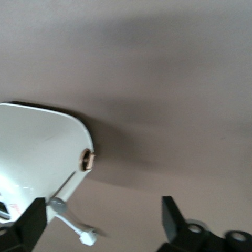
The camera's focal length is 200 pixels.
Operator: vertical distance from gripper axis to the small grey toaster button at 57,203 (gripper frame)? Reply in plain English.
Robot: Shift 6.0 cm down to line up.
Operator: How much left-right adjustment before the fingers are lined up with the round beige dial at 86,159? Reply in plain English.
Robot: Estimate: 4.6 cm left.
Operator: For alignment with the small grey toaster button at 57,203, would you move the gripper left or right? Reply in plain English.
Robot: From what I can see, left.
Operator: How far into the scene is the small grey toaster button at 57,203, counting from the camera? Reply in plain English.
Robot: The small grey toaster button at 57,203 sits about 26.0 cm away.
Operator: Forward distance along the gripper's pointing direction, fingertips to the round beige dial at 86,159? Reply in plain English.
Robot: 18.4 cm in the pointing direction.
